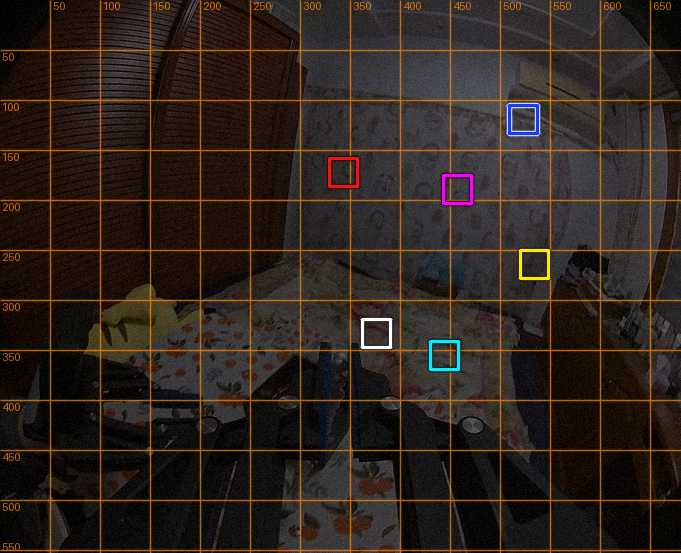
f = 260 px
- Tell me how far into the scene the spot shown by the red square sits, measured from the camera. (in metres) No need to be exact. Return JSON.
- {"result_m": 2.1}
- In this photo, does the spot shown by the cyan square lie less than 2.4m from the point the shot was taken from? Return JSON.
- {"result": true}
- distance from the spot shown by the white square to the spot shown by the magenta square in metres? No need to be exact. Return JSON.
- {"result_m": 1.4}
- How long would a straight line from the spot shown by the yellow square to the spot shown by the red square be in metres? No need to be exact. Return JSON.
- {"result_m": 1.8}
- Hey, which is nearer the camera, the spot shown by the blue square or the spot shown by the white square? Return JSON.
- {"result": "spot shown by the white square"}
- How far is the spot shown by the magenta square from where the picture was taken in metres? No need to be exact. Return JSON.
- {"result_m": 1.8}
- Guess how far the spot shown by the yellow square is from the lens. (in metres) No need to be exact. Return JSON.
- {"result_m": 1.6}
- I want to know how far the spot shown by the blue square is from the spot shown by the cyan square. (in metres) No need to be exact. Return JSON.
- {"result_m": 1.9}
